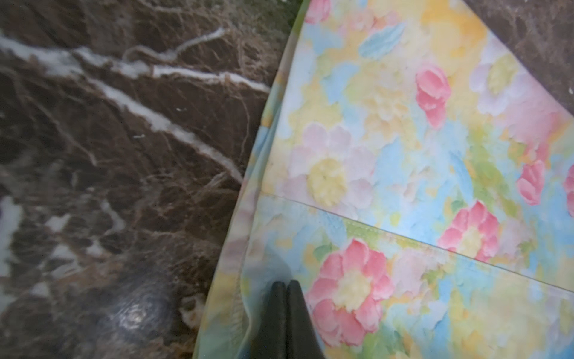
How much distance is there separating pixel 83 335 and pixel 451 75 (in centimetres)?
21.6

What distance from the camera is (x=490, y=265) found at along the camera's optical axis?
5.09 inches

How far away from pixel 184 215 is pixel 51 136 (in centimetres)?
5.5

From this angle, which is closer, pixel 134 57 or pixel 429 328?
pixel 134 57

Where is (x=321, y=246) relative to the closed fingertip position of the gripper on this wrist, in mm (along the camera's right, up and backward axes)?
(19, 20, -6)

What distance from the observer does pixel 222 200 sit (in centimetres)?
9.4

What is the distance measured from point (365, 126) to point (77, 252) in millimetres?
136

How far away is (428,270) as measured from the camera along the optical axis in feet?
0.378

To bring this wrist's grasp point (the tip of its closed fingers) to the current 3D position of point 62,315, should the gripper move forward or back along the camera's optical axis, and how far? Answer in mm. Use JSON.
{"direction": "back", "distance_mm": 18}

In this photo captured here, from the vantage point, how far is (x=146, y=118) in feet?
0.283

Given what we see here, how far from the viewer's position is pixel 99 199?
3.17 inches

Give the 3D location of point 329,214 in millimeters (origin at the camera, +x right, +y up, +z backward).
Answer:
(22, -16, -102)

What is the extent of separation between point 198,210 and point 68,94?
2.54 inches

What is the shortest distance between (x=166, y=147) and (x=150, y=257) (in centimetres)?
4.4

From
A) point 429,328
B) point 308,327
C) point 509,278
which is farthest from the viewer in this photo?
point 509,278

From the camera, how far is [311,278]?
0.098 m

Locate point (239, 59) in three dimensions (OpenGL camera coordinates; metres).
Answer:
(-0.022, 0.055, -0.098)

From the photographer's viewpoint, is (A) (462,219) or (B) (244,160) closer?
(B) (244,160)

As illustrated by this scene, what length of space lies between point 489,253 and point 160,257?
7.50 inches

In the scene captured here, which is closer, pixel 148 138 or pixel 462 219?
pixel 148 138

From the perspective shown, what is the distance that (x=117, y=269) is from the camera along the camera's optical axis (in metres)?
0.081

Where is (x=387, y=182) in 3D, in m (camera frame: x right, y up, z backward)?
(0.055, -0.001, -0.108)

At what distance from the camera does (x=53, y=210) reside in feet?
0.250

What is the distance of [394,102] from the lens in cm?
10.9

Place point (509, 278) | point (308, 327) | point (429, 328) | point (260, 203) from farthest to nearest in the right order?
point (509, 278) > point (429, 328) > point (260, 203) > point (308, 327)

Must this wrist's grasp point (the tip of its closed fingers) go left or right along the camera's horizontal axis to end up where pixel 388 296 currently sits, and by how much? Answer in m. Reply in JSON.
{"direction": "right", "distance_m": 0.057}

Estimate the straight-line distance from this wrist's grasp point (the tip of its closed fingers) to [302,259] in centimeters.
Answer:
1.8
